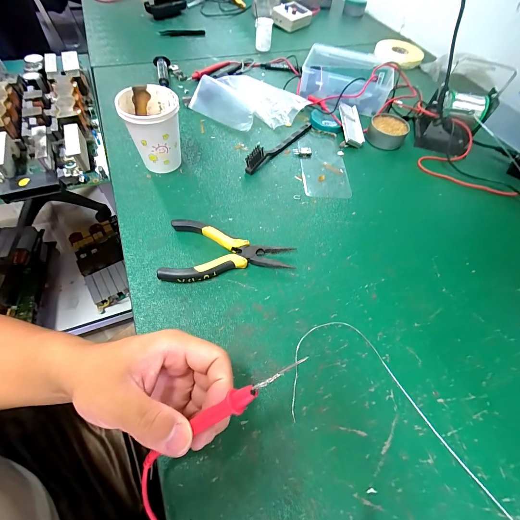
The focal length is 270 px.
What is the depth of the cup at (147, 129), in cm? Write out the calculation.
Edge pixels: (153, 84), (154, 173)
True size across the view ≈ 12.2 cm
Size in the image = √((154 - 153)² + (173 - 84)²) = 89 px
Distance = focal length × true size / size in the image = 270 × 12.2 / 89 = 37.0 cm
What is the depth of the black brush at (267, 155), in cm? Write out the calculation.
Edge pixels: (245, 171), (309, 123)
True size across the view ≈ 12.7 cm
Size in the image = √((309 - 245)² + (171 - 123)²) = 80 px
Distance = focal length × true size / size in the image = 270 × 12.7 / 80 = 42.9 cm
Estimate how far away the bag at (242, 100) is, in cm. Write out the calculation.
Edge pixels: (197, 85), (292, 122)
True size across the view ≈ 18.5 cm
Size in the image = √((292 - 197)² + (122 - 85)²) = 102 px
Distance = focal length × true size / size in the image = 270 × 18.5 / 102 = 49.0 cm
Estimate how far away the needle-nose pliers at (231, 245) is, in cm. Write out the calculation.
Edge pixels: (157, 275), (294, 248)
True size across the view ≈ 16.8 cm
Size in the image = √((294 - 157)² + (275 - 248)²) = 140 px
Distance = focal length × true size / size in the image = 270 × 16.8 / 140 = 32.4 cm
